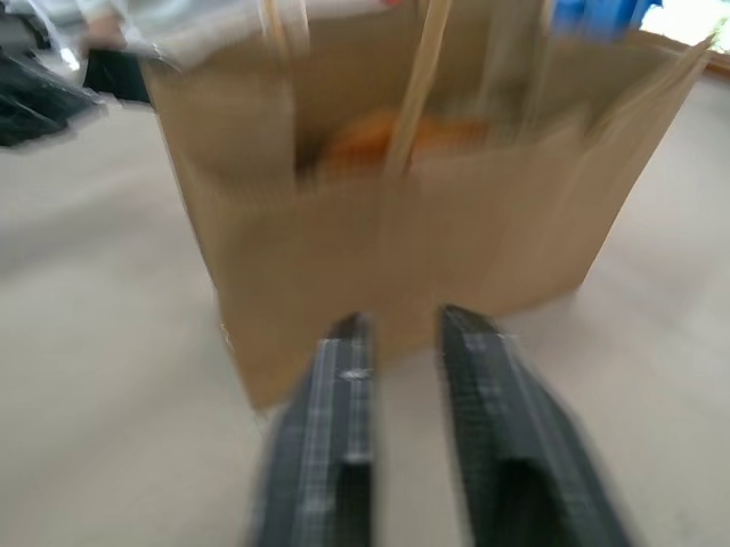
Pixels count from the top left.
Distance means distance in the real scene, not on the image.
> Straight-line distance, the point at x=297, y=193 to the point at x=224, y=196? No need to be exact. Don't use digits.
Two centimetres
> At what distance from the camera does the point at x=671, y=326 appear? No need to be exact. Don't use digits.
Twenty-two centimetres
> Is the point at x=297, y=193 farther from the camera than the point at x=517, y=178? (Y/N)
N
